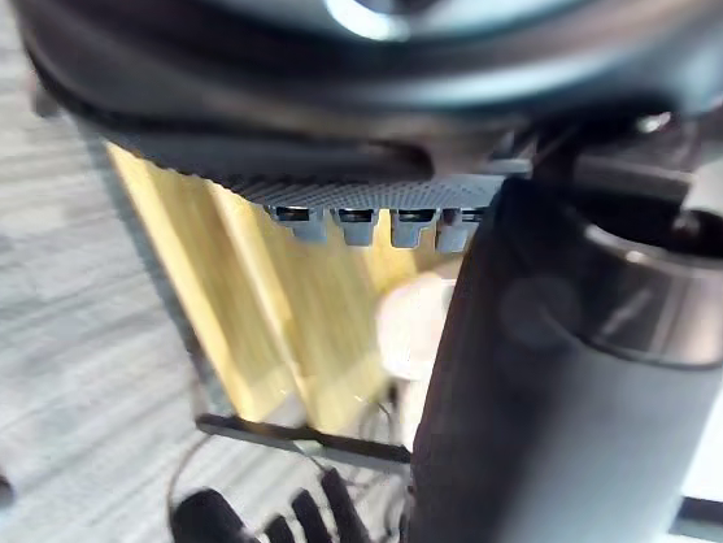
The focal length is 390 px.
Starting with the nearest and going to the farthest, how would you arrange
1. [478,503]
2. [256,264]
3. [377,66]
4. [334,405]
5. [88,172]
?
[377,66]
[478,503]
[256,264]
[334,405]
[88,172]

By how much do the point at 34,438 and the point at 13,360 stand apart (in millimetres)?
106

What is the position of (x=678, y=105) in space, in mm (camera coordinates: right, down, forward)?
(37, -19, 43)

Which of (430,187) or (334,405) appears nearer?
(430,187)

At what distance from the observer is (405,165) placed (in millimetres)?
55

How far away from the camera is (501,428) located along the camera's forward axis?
59 mm

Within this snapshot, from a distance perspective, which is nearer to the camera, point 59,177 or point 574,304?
point 574,304

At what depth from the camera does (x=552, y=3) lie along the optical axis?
1.45 inches

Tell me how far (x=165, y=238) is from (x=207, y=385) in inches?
11.18

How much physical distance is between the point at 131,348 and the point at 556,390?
0.696 metres

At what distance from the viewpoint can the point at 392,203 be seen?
0.251 ft

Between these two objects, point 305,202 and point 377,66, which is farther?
point 305,202

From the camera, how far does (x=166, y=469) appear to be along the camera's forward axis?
0.645 m

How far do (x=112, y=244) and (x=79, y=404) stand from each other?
234 millimetres

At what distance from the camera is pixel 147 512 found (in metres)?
0.617

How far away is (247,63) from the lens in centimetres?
4.5

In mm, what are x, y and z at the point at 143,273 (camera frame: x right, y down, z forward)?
(-349, 4, 641)

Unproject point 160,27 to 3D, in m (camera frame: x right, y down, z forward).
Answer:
(-0.022, -0.026, 0.043)

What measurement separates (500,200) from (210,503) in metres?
0.274

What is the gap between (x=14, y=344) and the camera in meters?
0.518

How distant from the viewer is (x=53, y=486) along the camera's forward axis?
0.532m

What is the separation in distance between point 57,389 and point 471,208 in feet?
2.174

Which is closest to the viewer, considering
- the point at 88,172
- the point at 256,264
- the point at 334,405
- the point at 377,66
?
the point at 377,66
